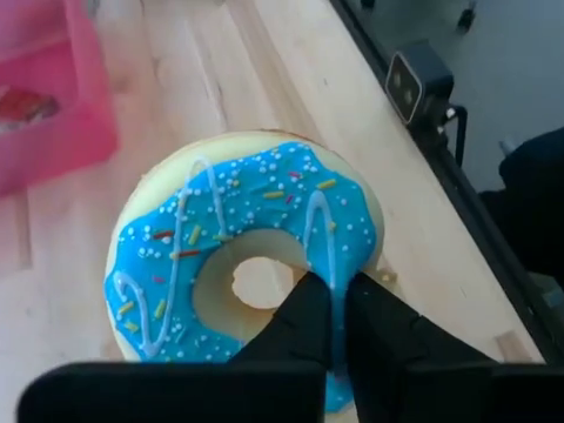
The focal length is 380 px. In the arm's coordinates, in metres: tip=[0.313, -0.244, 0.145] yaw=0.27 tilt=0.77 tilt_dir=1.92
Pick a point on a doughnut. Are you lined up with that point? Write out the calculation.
Doughnut: pixel (254, 194)
Spot straight below the gripper: (335, 281)
Gap right in the picture ≈ -0.019 m
Gap up in the picture ≈ 0.017 m
Picture right, in the arm's axes = (cos(yaw), sin(yaw)) = (cos(0.27), sin(0.27)) = (0.964, 0.267)
Picture up, in the arm's axes = (-sin(yaw), cos(yaw)) = (-0.267, 0.964)
Move = gap right · picture right + gap up · picture up = -0.019 · (0.964, 0.267) + 0.017 · (-0.267, 0.964) = (-0.023, 0.011) m
New position = tip + move = (0.313, -0.244) + (-0.023, 0.011) = (0.290, -0.233) m
Length of the move = √((-0.023)² + 0.011²) = 0.025 m
Lined up (within 0.02 m)? 0.025 ≥ 0.02, so no
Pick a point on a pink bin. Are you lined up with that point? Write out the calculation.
Pink bin: pixel (21, 42)
Spot straight below the gripper: (335, 281)
Gap right in the picture ≈ -0.305 m
Gap up in the picture ≈ 0.286 m
Picture right, in the arm's axes = (cos(yaw), sin(yaw)) = (cos(0.27), sin(0.27)) = (0.964, 0.267)
Picture up, in the arm's axes = (-sin(yaw), cos(yaw)) = (-0.267, 0.964)
Move = gap right · picture right + gap up · picture up = -0.305 · (0.964, 0.267) + 0.286 · (-0.267, 0.964) = (-0.370, 0.194) m
New position = tip + move = (0.313, -0.244) + (-0.370, 0.194) = (-0.057, -0.050) m
Length of the move = √((-0.370)² + 0.194²) = 0.418 m
Lined up (within 0.02 m)? 0.418 ≥ 0.02, so no
